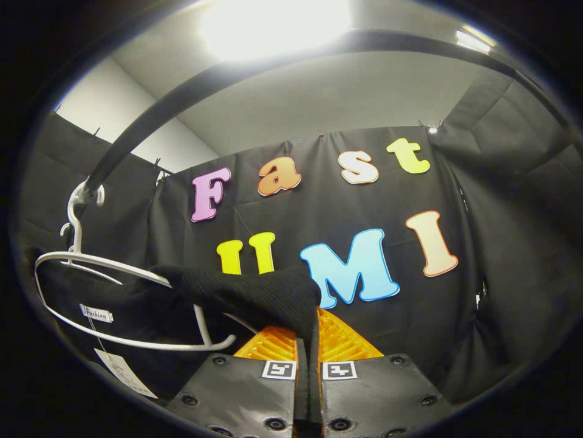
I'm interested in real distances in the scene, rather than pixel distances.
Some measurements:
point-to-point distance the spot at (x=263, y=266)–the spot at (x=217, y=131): 2452 mm
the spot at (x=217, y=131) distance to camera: 2347 mm
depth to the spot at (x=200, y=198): 1022 mm
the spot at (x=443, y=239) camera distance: 599 mm
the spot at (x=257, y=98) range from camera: 1866 mm
